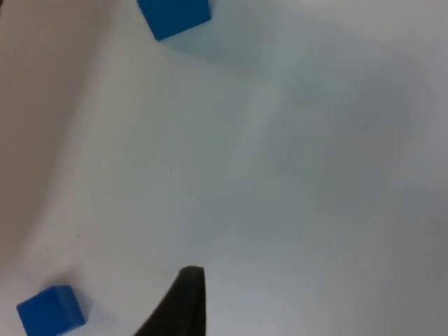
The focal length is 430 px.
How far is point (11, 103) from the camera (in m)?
0.34
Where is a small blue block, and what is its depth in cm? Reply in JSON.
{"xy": [52, 313], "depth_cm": 27.6}
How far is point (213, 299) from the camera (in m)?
0.30
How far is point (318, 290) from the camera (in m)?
0.29
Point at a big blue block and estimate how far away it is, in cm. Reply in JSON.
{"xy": [169, 17], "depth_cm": 33.5}
